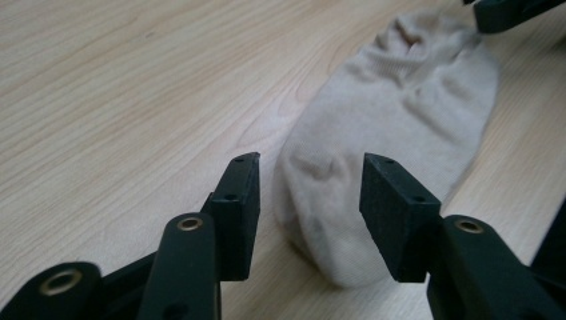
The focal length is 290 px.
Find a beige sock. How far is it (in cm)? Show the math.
Location: (402, 106)
Opposite edges: (320, 90), (448, 192)
Size in pixels = √((448 − 320)² + (192 − 90)²) = 164 px
True size ≈ 8.6 cm
Distance from the camera = focal length × true size / size in pixels = 290 × 8.6 / 164 = 15.2 cm
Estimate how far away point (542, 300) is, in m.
0.047
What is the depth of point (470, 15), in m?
0.212
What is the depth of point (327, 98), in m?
0.162
